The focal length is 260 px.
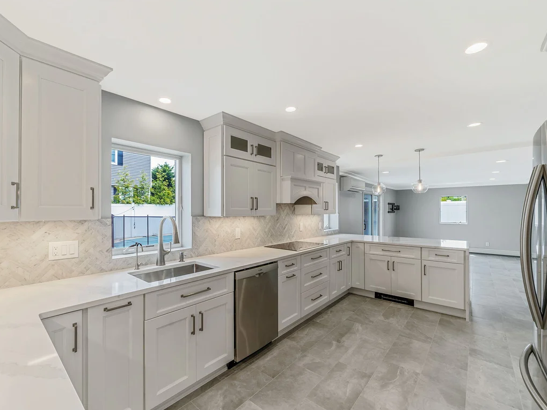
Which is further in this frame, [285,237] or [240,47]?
[285,237]

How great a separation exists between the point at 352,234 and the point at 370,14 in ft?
17.4

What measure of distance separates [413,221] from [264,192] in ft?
30.6

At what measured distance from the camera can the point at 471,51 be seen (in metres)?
1.79

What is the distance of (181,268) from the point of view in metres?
2.42

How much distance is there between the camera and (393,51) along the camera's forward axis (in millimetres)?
1756

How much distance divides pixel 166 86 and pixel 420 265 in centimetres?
393

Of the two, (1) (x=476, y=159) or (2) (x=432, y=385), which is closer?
(2) (x=432, y=385)

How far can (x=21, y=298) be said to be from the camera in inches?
56.8

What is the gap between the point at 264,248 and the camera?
3.47m

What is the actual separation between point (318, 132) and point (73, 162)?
2.74 m

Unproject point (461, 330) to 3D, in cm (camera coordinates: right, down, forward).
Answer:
(223, 150, 326)

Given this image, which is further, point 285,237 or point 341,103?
point 285,237

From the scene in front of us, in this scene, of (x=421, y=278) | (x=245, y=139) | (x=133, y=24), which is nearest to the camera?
(x=133, y=24)

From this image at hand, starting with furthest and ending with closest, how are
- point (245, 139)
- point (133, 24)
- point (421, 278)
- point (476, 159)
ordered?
point (476, 159), point (421, 278), point (245, 139), point (133, 24)

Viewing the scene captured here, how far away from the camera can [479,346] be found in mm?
2881

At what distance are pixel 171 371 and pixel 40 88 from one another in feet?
6.69

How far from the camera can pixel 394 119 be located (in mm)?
3033

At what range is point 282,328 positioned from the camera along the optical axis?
2.87 metres

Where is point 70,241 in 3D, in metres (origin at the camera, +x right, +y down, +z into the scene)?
(-1.56, 0.28, 1.91)

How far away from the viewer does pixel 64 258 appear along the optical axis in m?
1.87

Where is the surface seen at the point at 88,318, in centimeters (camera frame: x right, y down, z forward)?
(-107, 65, 144)

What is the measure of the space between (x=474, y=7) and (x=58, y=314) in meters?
2.69
